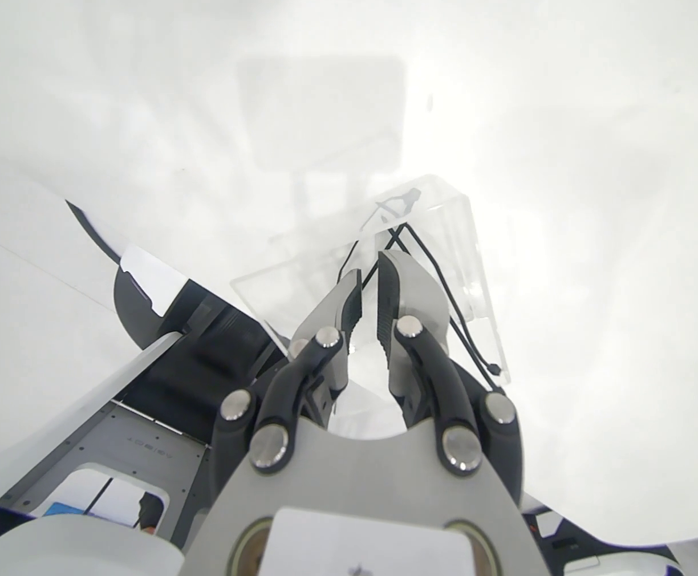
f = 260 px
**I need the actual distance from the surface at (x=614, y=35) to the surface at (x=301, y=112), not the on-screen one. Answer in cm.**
It comes to 11.9 centimeters.

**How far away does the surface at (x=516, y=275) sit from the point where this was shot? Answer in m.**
0.132 meters.

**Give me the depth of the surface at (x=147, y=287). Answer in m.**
Maybe 0.582 meters.

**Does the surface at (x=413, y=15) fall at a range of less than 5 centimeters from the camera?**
no

